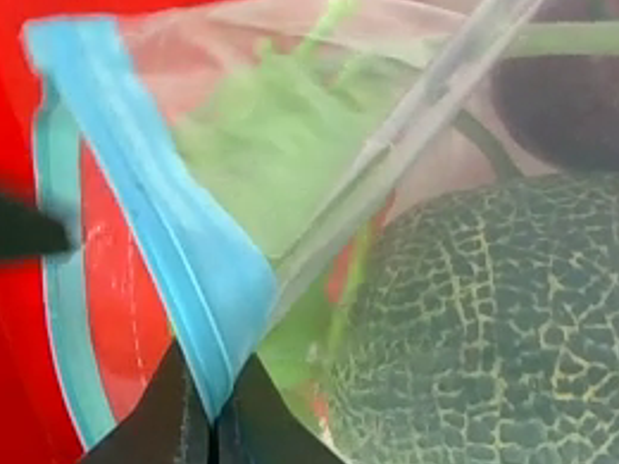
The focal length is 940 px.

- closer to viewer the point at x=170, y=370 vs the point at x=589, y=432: The point at x=170, y=370
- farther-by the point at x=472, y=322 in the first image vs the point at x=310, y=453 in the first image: 11.3 centimetres
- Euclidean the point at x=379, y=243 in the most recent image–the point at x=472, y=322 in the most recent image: 2.8 centimetres
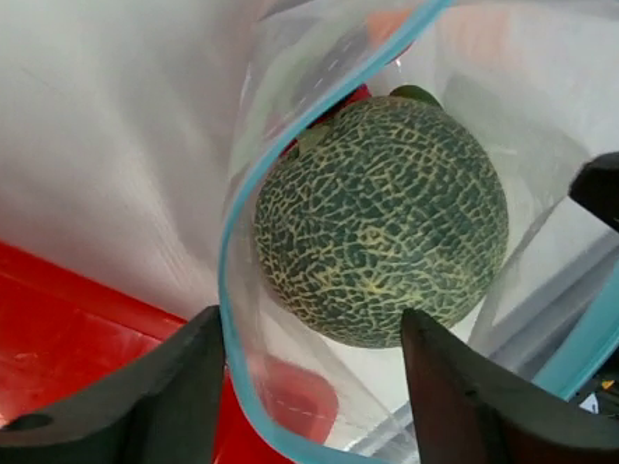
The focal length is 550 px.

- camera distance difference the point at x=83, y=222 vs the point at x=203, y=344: 19.7 centimetres
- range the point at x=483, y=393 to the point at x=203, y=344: 5.9 centimetres
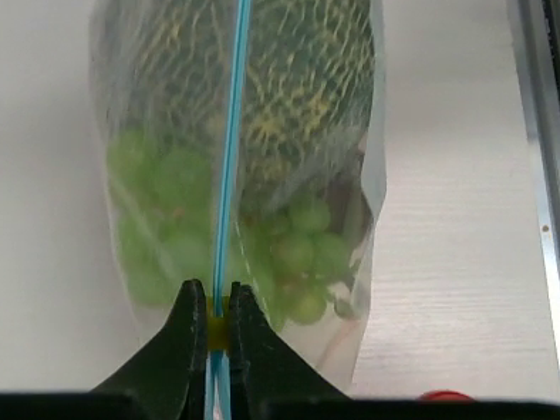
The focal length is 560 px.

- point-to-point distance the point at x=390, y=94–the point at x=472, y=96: 5.7 centimetres
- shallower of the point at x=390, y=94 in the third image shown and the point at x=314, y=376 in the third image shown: The point at x=314, y=376 in the third image shown
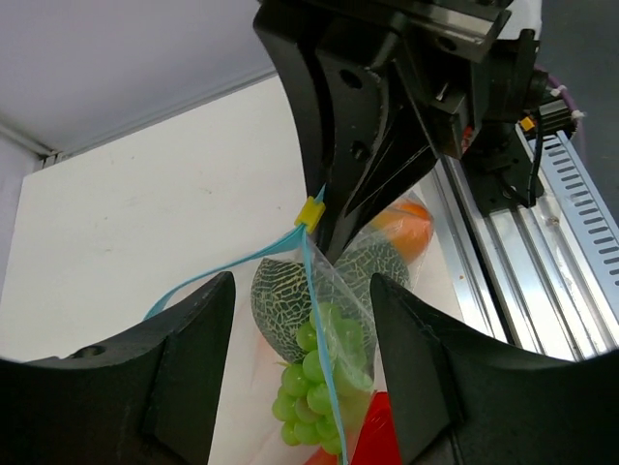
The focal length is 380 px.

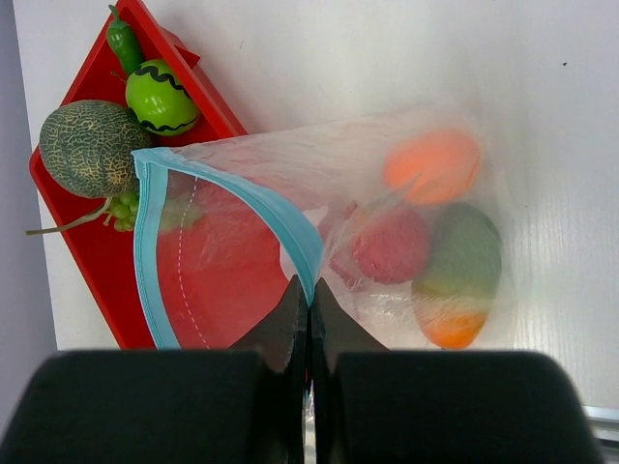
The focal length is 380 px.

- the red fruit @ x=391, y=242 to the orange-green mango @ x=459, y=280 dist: 6.7 centimetres
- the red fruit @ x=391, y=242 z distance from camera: 31.7 centimetres
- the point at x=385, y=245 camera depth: 31.6 centimetres
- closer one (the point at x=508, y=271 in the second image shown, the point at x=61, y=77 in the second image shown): The point at x=61, y=77 in the second image shown
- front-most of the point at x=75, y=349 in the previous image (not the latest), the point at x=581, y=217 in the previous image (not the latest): The point at x=581, y=217 in the previous image (not the latest)
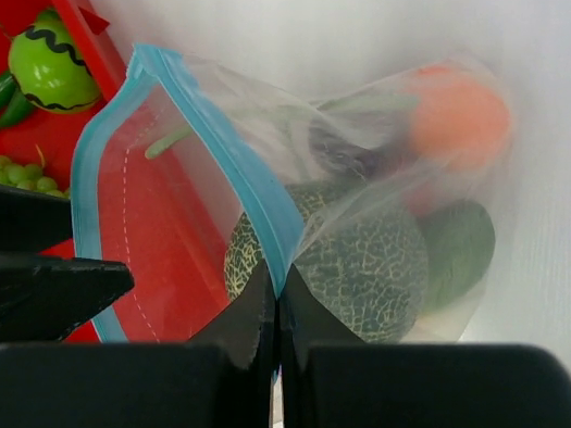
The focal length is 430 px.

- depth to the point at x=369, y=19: 35.6 centimetres
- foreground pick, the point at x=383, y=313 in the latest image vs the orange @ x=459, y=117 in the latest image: The point at x=383, y=313 in the latest image
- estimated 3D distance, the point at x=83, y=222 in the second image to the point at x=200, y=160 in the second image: 7.8 centimetres
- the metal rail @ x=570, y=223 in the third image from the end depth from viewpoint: 40.2 centimetres
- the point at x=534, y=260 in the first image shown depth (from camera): 21.5 centimetres
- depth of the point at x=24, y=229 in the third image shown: 35.9 centimetres
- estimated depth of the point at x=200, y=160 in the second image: 33.9 centimetres
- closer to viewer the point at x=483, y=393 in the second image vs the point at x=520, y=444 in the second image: The point at x=520, y=444 in the second image
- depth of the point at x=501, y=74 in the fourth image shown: 33.2 centimetres
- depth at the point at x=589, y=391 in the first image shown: 20.3 centimetres
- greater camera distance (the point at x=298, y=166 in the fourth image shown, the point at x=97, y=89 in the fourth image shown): The point at x=97, y=89 in the fourth image shown
